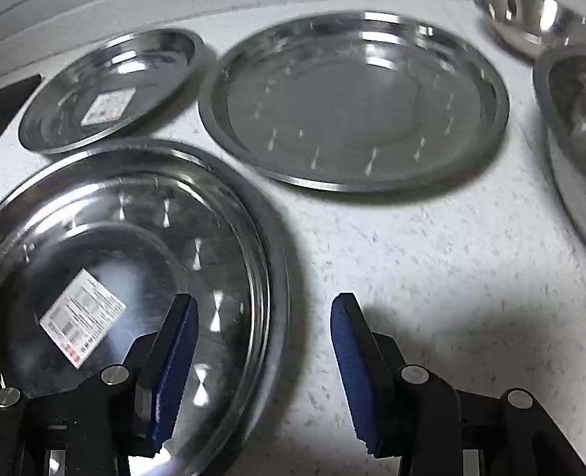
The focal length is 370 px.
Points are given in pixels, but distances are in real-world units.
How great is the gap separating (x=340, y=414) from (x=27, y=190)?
0.21 meters

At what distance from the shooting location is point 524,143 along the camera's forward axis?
7.31 inches

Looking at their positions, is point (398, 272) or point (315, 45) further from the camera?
point (315, 45)

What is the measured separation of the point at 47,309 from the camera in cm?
16.2

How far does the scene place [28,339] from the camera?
15.2cm

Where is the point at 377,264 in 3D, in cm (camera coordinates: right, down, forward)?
(3.6, 1.2, 15.8)

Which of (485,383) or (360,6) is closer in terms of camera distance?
(485,383)

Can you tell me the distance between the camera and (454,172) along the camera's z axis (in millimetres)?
163

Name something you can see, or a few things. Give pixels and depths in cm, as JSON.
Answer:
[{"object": "plain plate", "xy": [354, 99], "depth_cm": 22.1}, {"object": "small bowl", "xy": [524, 17], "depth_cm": 24.2}]

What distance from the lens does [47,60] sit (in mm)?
359

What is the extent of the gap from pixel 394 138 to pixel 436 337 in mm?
113

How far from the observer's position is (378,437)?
7.1 cm

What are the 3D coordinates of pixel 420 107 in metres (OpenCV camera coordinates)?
(0.080, -0.078, 0.210)

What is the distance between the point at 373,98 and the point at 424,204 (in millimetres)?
86

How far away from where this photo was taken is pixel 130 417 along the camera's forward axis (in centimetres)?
6.8

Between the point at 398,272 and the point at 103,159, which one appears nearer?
the point at 398,272

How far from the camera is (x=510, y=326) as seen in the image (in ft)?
0.44

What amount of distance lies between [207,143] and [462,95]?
167mm
